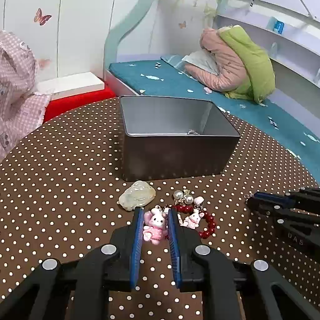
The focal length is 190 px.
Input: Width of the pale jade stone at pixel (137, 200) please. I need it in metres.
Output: That'd be about 0.027 metres.
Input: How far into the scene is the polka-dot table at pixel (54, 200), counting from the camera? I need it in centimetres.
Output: I'd say 19.2 centimetres.
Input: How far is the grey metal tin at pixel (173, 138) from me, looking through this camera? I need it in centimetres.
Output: It's 19.7 centimetres away.
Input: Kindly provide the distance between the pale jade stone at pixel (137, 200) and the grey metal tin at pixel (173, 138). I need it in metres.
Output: ~0.076 metres
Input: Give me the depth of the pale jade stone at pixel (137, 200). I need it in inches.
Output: Roughly 8.0 inches from the viewpoint.
